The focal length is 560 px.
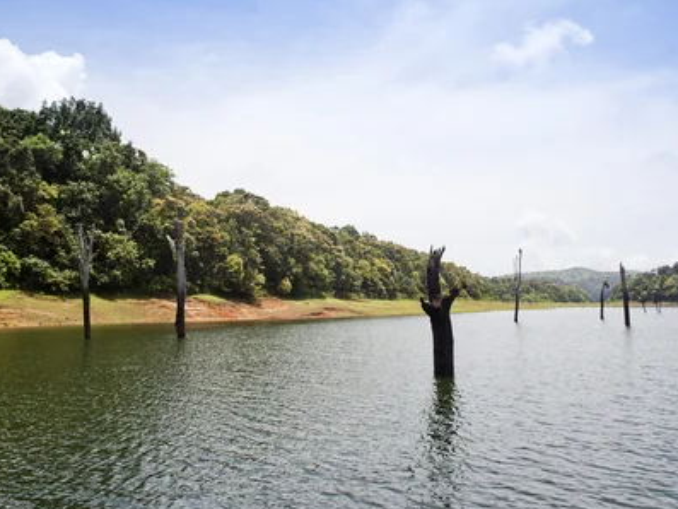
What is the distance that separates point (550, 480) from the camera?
544 inches

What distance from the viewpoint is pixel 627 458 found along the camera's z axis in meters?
15.5

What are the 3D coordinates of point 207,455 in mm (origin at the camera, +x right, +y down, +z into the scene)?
(-3749, 5748, 16301)

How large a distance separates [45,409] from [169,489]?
1117cm

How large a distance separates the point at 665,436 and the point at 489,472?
7.25m

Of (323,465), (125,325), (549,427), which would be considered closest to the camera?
(323,465)

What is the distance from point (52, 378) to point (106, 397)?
6.49 m

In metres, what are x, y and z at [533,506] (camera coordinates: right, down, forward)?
(4.24, 5.47, 12.15)

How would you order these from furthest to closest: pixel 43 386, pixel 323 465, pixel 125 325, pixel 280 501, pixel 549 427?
pixel 125 325 > pixel 43 386 > pixel 549 427 > pixel 323 465 > pixel 280 501

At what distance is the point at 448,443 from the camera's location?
1748 centimetres

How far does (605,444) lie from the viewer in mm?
16898

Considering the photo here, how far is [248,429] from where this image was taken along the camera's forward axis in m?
19.3

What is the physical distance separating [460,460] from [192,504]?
735 centimetres

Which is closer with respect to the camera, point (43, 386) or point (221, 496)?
point (221, 496)

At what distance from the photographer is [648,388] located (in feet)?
86.8

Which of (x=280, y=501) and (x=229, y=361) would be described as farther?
(x=229, y=361)

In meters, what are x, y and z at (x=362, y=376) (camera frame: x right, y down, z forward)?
(1.35, 6.76, 31.13)

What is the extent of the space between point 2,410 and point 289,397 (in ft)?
36.1

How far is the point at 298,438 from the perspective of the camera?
1816cm

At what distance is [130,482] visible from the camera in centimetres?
1400

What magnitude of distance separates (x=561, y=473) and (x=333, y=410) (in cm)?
988

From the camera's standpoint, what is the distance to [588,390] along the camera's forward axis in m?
26.3

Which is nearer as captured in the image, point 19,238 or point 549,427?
point 549,427
